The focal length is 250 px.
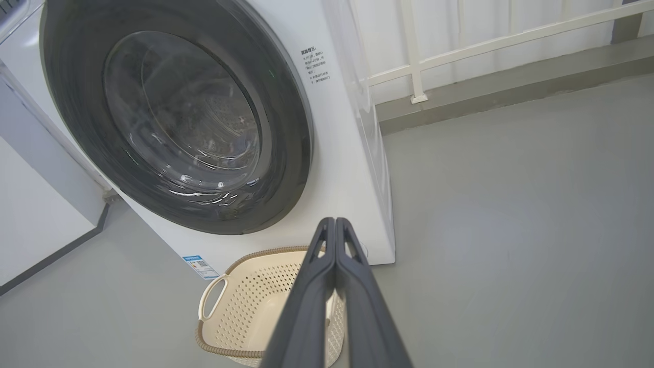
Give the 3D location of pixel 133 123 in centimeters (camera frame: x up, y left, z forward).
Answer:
(11.7, 37.8, 47.8)

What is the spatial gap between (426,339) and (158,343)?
25.31 inches

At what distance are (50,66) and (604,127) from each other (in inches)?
51.60

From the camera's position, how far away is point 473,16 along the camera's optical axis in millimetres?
959

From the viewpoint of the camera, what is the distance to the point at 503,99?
1021 mm

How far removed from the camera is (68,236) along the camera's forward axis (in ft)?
4.45

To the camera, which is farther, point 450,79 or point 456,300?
point 450,79

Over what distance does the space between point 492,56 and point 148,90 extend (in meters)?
1.29

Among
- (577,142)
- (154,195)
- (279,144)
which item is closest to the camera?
(279,144)

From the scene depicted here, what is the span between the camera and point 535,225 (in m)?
0.53

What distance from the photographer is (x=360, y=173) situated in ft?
1.42

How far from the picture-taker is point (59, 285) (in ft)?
3.58

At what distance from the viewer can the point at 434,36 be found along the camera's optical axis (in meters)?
1.02

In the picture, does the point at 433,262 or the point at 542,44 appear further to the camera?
the point at 542,44

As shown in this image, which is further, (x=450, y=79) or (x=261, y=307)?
(x=450, y=79)

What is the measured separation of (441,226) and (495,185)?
205mm

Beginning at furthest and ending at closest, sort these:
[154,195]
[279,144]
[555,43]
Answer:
1. [555,43]
2. [154,195]
3. [279,144]

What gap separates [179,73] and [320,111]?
0.25 meters

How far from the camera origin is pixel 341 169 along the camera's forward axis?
43.7cm

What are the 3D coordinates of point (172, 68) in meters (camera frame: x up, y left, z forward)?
(0.192, 0.255, 0.408)

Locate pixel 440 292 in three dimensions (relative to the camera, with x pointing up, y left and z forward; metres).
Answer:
(-0.210, -0.221, 0.479)

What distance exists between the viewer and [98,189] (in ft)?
5.32

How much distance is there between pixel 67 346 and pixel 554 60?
2110 mm
